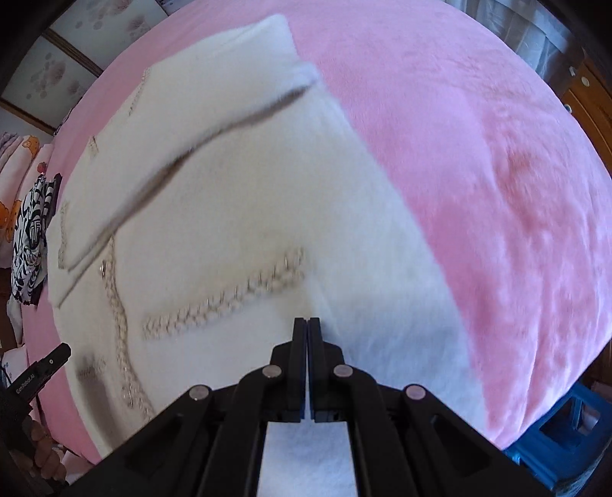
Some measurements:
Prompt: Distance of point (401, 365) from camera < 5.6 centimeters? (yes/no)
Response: No

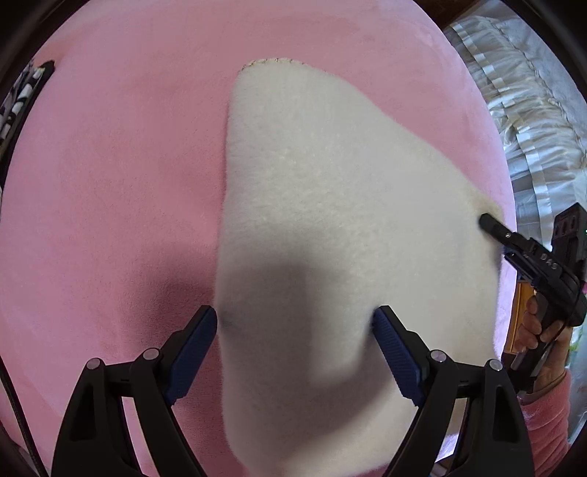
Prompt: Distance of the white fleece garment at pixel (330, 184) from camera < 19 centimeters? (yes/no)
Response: Yes

